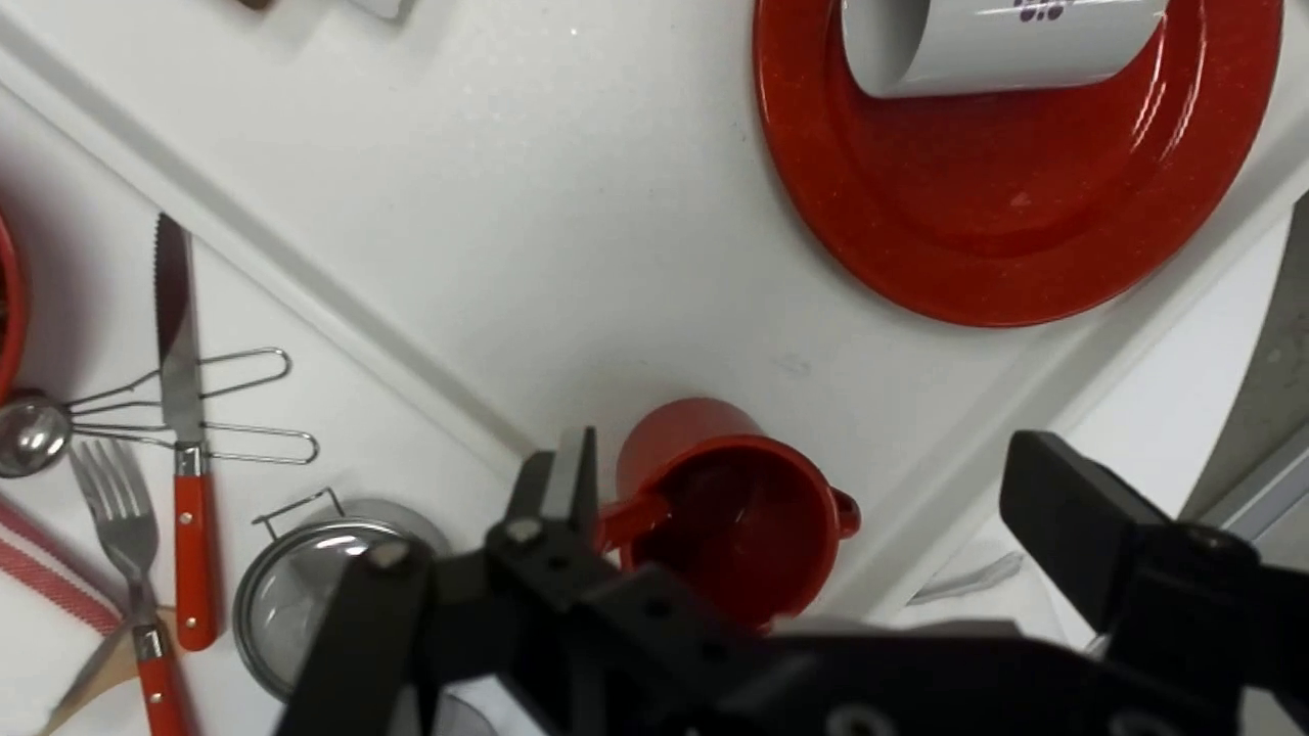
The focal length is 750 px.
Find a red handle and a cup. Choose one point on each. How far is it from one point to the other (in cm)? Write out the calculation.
Red handle: at (192, 499), depth ≈ 33.4 cm
Cup: at (929, 47), depth ≈ 27.4 cm
Gap in the image plane ≈ 35.2 cm
Depth gap = 33.4 − 27.4 = 6.0 cm
Straight-line distance = √(gap in the image plane² + depth gap²) = √(35.2² + 6.0²) = 35.7 cm
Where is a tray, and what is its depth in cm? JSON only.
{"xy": [475, 172], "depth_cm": 33.1}
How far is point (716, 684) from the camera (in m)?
0.08
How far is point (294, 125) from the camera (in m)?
0.32
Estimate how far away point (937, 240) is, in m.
0.36
